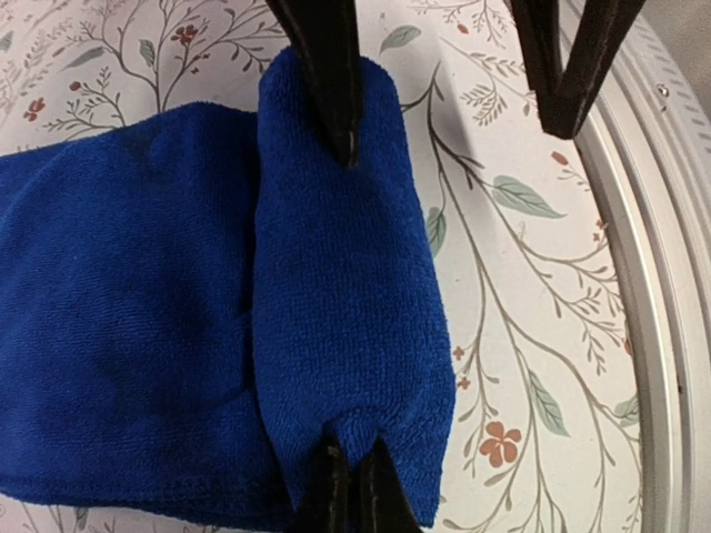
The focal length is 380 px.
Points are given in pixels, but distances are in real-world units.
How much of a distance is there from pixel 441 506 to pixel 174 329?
103 millimetres

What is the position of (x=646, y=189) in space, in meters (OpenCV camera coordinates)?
(0.145, -0.036, 0.146)

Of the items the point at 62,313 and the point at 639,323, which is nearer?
the point at 62,313

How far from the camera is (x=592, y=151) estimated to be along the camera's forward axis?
0.150m

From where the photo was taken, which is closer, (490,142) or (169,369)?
(169,369)

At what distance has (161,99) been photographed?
0.148 m

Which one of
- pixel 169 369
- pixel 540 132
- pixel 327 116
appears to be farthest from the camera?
pixel 540 132

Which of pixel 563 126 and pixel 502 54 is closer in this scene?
pixel 563 126

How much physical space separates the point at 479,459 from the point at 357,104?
0.372ft

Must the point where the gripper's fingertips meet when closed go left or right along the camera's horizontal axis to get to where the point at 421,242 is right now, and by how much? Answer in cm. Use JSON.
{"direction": "right", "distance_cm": 1.8}

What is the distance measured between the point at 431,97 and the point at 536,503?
0.168m

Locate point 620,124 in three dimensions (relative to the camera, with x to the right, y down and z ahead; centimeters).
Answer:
(14.2, -7.2, 15.7)

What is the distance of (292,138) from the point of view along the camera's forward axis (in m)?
0.095

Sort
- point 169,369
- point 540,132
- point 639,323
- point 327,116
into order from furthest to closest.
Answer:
point 540,132
point 639,323
point 169,369
point 327,116

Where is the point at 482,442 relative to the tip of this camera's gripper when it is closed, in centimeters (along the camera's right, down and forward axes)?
(4.3, 0.9, 1.9)

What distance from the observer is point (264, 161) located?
0.332 feet

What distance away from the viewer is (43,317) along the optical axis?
0.344ft

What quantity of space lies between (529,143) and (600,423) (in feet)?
0.392

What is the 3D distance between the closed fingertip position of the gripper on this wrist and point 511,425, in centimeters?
5.8

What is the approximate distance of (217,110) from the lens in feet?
0.394

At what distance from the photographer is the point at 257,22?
0.539ft

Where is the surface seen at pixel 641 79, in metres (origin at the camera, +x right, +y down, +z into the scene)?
(0.180, -0.113, 0.169)

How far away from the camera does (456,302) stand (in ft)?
0.414

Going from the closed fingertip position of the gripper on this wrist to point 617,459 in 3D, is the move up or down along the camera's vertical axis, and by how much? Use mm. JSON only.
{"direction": "down", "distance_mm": 26}

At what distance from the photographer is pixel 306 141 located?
0.094m

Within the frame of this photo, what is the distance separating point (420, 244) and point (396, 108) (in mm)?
49

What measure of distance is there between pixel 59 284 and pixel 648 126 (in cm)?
28.9
